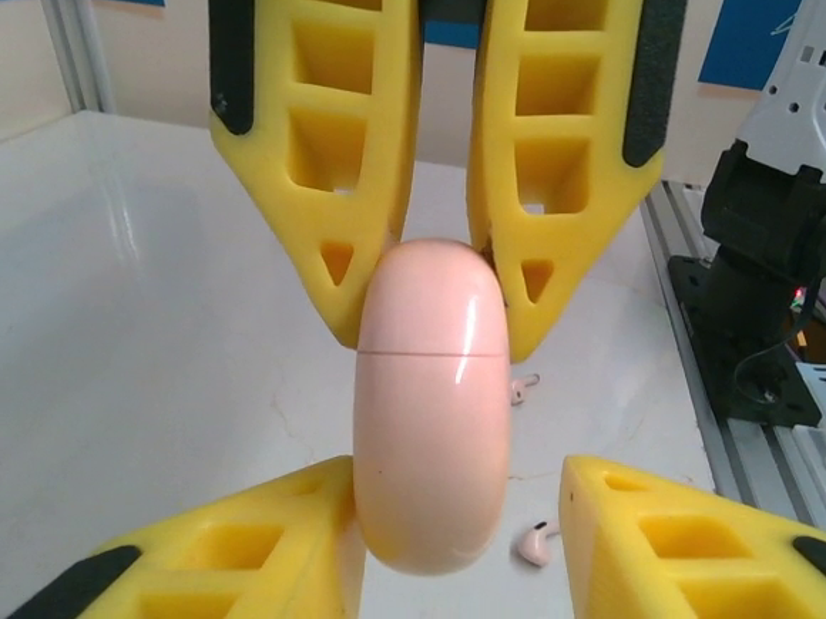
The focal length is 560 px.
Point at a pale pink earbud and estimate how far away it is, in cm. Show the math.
Position in the image: (533, 548)
Opposite edges: (529, 560), (548, 522)
Size in pixels = sqrt((548 - 529)^2 + (560 - 522)^2) = 42 px
Physical size: about 2.2 cm
Depth = focal length * physical size / size in pixels = 560 * 2.2 / 42 = 29.3 cm
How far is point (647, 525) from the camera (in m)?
0.068
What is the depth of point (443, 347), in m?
0.069
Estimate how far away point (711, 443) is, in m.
0.348
